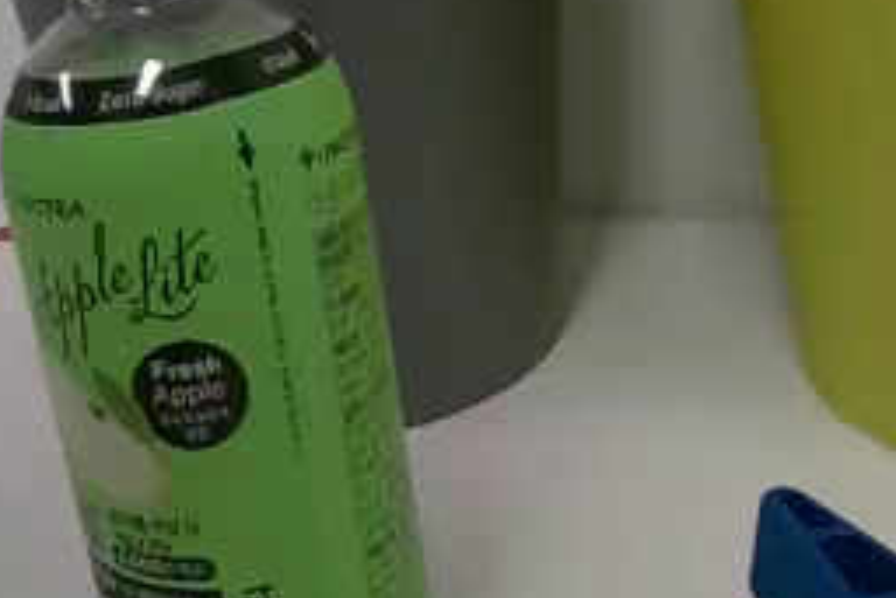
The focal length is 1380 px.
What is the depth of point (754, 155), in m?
0.53
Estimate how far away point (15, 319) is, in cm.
56.9
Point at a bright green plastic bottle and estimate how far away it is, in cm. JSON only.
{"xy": [187, 201], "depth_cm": 21.3}
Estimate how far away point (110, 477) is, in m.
0.23
